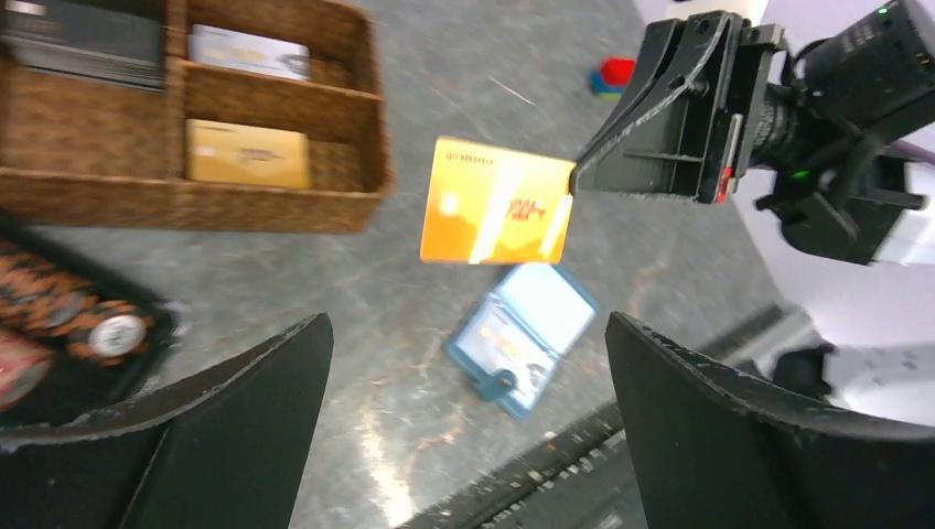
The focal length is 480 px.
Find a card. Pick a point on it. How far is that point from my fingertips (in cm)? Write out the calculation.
Where the fingertips would meet: pixel (468, 325), depth ≈ 14.9 cm
Card: pixel (497, 208), depth ≈ 22.7 cm
Ahead = object depth − fingertip depth = 22.7 − 14.9 = 7.8 cm
Right of the fingertips ≈ 1.3 cm
Down from the fingertips ≈ -4.6 cm
Total distance = √(ahead² + right² + down²) = √(7.8² + 1.3² + (-4.6)²) = 9.1 cm
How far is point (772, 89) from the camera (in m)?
0.284
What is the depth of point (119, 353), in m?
0.305
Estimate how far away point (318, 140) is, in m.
0.438
